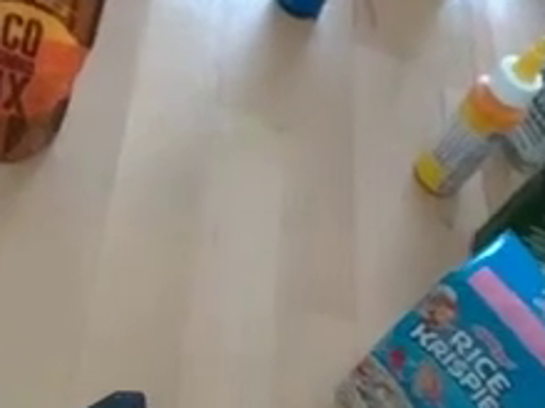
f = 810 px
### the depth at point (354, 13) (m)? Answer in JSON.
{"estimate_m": 0.597}

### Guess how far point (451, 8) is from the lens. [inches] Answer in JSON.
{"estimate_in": 25.5}

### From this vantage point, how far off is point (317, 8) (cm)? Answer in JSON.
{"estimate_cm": 56.7}

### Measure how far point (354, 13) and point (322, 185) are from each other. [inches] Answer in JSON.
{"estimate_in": 6.7}

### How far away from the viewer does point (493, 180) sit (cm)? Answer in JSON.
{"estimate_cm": 54.5}

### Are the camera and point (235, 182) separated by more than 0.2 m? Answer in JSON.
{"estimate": true}

